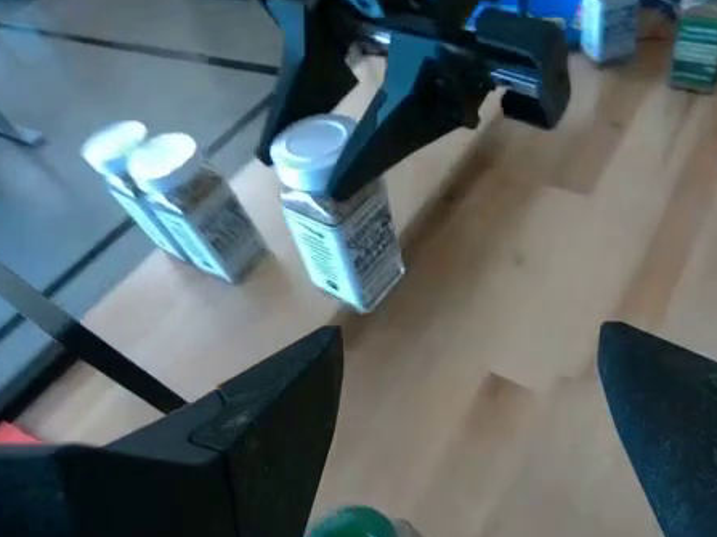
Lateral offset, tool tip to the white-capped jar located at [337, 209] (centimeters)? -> 5.0 centimeters left
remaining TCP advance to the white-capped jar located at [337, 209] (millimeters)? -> 151 millimeters
